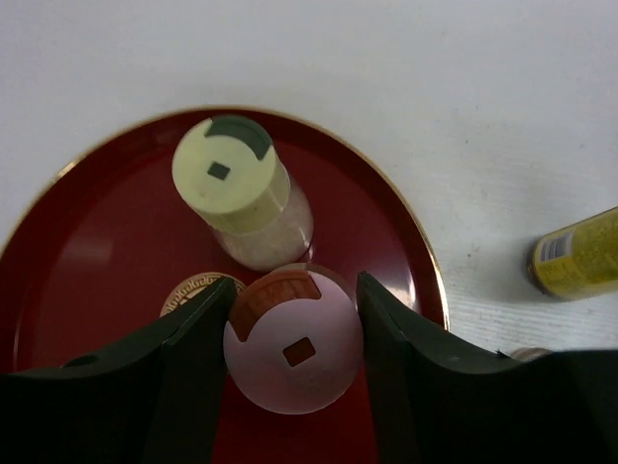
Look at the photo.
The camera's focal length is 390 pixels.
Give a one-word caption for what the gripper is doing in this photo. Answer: Grasping
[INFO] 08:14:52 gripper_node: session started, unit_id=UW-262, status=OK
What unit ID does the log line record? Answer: The unit ID is UW-262.
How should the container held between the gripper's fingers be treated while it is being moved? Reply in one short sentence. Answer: Keep it upright and grip it gently so it doesn't slip or spill.
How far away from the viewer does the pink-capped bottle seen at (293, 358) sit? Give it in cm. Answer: 11.7 centimetres from the camera.
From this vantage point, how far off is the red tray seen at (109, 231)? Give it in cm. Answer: Maybe 28.6 centimetres.
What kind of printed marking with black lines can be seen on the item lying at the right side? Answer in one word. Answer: Barcode
